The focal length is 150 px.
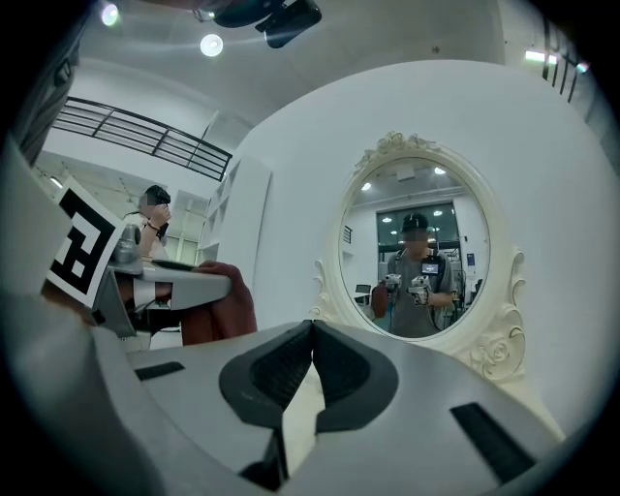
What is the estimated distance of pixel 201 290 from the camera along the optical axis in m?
0.12

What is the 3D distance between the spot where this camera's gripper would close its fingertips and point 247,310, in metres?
0.11

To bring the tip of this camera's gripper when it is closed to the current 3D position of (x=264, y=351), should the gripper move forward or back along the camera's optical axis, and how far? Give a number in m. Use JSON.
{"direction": "back", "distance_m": 0.041}

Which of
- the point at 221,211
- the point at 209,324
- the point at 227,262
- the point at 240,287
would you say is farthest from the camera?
the point at 221,211

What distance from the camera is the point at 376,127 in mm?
487

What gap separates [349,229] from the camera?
53.8 centimetres

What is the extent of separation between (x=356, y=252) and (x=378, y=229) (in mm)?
109

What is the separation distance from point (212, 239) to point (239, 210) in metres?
0.36

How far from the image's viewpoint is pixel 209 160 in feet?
8.16

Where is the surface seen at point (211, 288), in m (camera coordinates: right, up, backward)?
(-0.105, -0.040, -0.133)

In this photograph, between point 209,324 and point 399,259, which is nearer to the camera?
point 209,324

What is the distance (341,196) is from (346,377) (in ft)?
1.78

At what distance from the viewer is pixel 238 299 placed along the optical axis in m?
0.17

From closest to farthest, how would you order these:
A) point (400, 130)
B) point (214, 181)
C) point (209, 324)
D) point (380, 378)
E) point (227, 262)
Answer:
1. point (380, 378)
2. point (209, 324)
3. point (400, 130)
4. point (227, 262)
5. point (214, 181)

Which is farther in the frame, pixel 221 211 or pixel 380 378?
pixel 221 211

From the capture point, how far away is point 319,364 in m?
0.09

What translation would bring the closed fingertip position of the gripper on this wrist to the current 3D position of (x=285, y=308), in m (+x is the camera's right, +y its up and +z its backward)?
(-0.123, -0.231, -0.564)

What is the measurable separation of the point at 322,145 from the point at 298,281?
0.73 metres

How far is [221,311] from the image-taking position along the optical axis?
0.489ft

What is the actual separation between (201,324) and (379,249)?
19.12 inches

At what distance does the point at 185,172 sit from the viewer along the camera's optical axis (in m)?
2.08

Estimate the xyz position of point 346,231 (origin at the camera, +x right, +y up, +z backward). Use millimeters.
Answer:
(128, 71, -543)

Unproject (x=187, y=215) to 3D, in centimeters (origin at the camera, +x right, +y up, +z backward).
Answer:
(-328.9, 90.1, -312.1)

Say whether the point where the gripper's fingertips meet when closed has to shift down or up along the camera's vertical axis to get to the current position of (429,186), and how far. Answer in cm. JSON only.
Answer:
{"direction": "up", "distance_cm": 23.7}

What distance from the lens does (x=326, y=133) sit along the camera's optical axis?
2.314 ft

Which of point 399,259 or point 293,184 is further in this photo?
point 293,184

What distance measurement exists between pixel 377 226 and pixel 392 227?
0.05 metres
